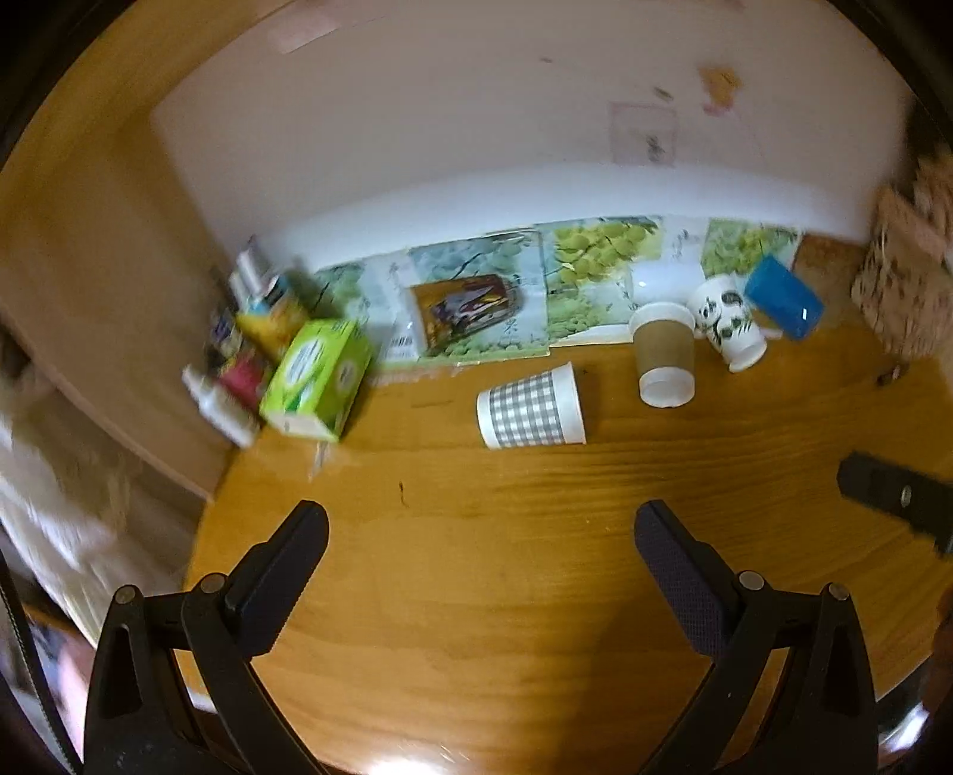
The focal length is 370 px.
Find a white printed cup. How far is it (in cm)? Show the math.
Position in the image: (537, 410)
Edge pixels: (478, 422), (579, 403)
Span in pixels = √((579 - 478)² + (422 - 403)²) = 103 px
True span ≈ 8.5 cm
Depth = focal length · true span / span in pixels = 370 · 8.5 / 103 = 30.5 cm
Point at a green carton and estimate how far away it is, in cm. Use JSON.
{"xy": [309, 396], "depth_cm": 34.7}
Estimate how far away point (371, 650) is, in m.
0.247
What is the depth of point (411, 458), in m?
0.354
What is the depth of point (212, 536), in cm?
34.4
